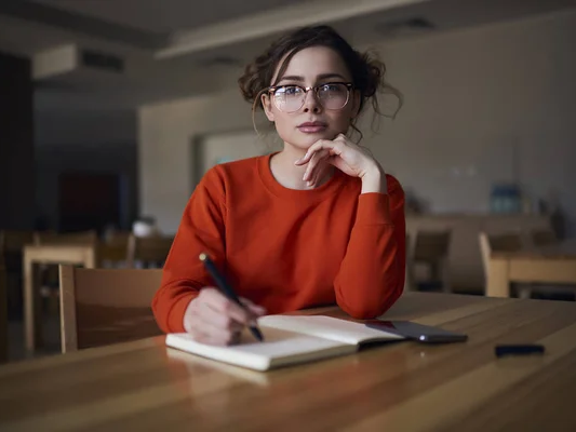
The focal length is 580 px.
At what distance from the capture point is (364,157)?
112 centimetres

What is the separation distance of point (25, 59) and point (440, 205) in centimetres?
506

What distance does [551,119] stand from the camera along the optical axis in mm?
5619

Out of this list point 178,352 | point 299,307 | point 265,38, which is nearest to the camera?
point 178,352

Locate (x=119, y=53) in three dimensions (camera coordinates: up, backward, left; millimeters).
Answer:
(1881, -6782, 1948)

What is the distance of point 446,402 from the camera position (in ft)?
1.75

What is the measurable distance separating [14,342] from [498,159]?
15.3 feet

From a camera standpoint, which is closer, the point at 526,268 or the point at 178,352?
the point at 178,352

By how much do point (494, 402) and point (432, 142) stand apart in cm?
604

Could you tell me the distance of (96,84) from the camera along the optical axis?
7467 millimetres

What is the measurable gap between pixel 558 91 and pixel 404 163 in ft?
5.67

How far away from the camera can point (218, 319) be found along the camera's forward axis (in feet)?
2.28

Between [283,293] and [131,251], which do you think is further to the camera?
[131,251]

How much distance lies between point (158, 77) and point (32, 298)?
4393 mm

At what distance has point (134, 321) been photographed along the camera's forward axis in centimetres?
113

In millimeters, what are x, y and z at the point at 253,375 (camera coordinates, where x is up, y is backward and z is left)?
(-170, -624, 37)

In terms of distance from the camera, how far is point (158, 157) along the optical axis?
9.06 m

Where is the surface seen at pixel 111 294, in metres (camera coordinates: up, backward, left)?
(-0.15, -1.10, 0.33)

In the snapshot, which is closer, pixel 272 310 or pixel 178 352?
pixel 178 352

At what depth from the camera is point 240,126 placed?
8.12 meters

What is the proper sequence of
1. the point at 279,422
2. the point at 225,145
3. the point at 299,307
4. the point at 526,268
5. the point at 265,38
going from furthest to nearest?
the point at 225,145 > the point at 265,38 > the point at 526,268 > the point at 299,307 > the point at 279,422

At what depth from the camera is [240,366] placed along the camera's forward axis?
25.7 inches

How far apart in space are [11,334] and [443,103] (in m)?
4.69
